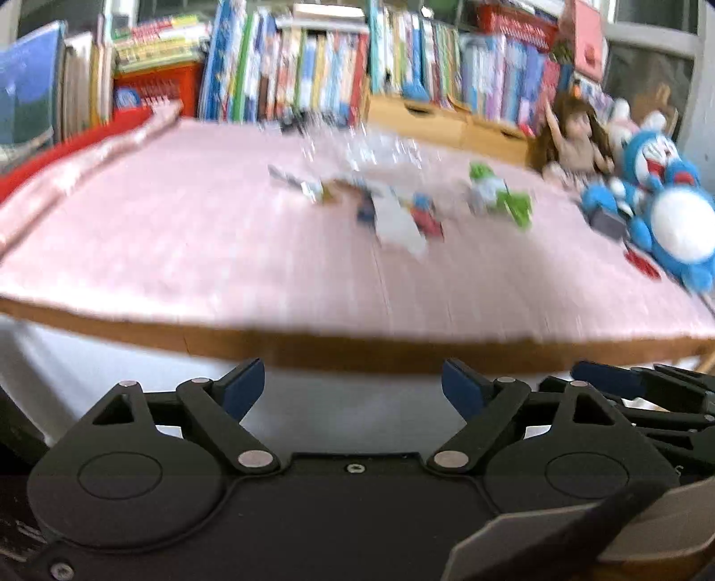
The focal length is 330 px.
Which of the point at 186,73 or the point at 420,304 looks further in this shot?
the point at 186,73

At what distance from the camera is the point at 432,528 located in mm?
42

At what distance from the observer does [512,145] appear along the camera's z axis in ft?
2.367

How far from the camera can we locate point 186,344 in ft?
0.636

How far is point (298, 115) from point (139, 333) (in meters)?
0.640

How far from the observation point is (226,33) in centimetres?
52.4

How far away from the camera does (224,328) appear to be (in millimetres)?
190

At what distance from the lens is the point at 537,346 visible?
0.222 m

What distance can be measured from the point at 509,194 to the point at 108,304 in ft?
1.329

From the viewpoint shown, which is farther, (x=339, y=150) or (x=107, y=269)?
(x=339, y=150)

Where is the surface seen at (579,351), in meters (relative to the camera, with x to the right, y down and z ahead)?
(0.190, 0.059, 0.231)

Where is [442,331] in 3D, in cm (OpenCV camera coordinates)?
(5.7, 3.2, 21.2)

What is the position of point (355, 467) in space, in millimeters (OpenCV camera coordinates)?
(0, 37, 60)

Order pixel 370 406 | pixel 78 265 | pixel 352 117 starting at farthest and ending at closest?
pixel 352 117 → pixel 370 406 → pixel 78 265

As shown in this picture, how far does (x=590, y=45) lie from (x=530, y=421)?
100.4cm

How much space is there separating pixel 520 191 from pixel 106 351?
643 mm

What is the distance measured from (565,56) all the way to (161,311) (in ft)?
3.355

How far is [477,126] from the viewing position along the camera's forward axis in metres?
0.697

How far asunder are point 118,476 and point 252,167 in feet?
1.321

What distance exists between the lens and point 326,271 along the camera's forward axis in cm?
24.1

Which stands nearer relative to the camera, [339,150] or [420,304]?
[420,304]

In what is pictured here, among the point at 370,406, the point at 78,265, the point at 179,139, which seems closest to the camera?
the point at 78,265

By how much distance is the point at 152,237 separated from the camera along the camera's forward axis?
0.241 meters
